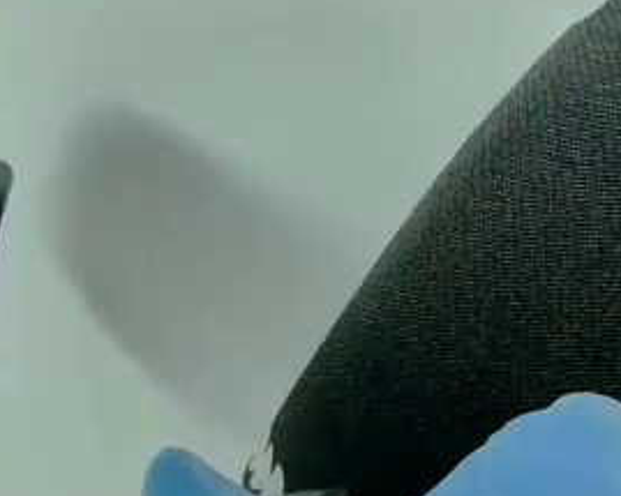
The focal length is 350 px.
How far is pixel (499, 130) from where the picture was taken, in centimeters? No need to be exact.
17 centimeters.

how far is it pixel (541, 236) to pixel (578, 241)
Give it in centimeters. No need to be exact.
2 centimeters.

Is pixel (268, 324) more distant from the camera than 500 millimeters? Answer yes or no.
No.

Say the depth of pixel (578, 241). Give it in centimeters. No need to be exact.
13 centimeters.

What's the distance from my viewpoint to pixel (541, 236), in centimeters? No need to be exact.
14 centimeters.

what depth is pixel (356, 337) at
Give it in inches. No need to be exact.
8 inches.

